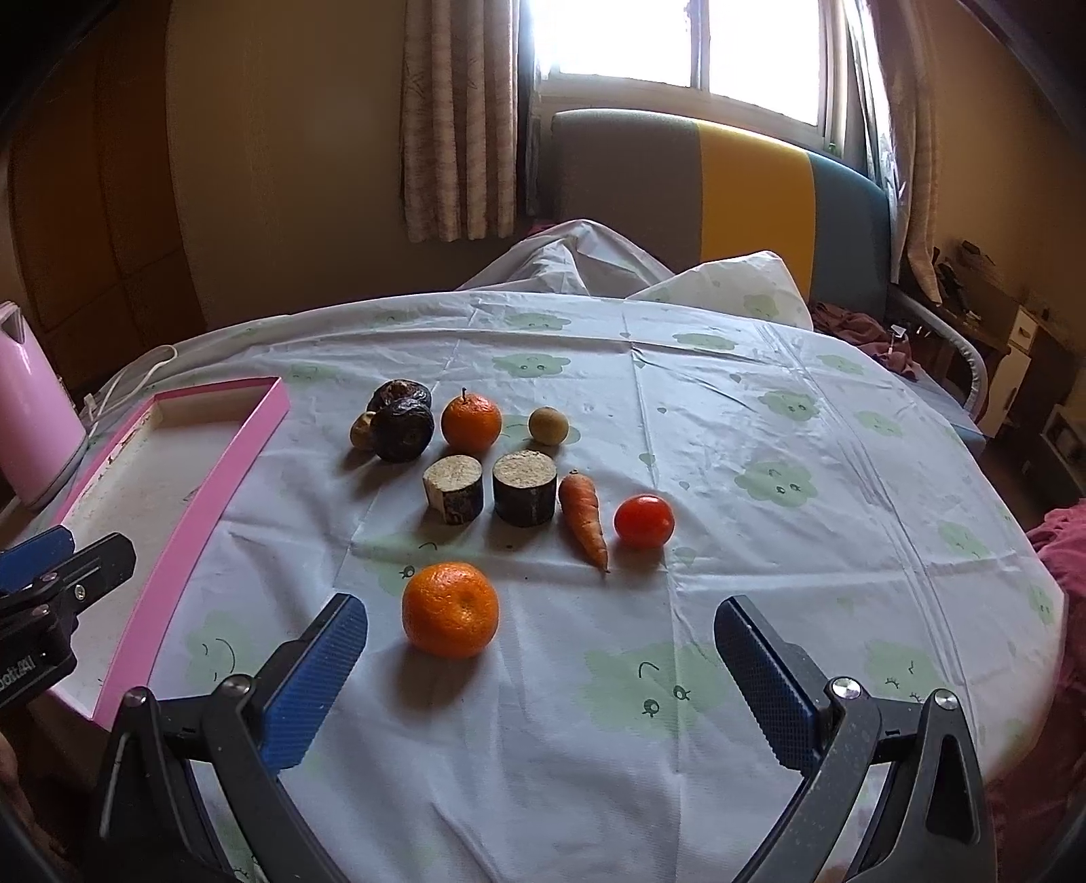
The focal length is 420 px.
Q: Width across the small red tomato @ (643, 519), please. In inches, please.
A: Maybe 1.2 in.
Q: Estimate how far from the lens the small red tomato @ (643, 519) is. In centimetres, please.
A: Depth: 20.3 cm.
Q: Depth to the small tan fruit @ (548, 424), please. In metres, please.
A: Estimated at 0.267 m.
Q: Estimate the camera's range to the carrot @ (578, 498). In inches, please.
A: About 8.6 in.
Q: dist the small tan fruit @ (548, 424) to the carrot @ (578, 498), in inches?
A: Looks like 2.7 in.
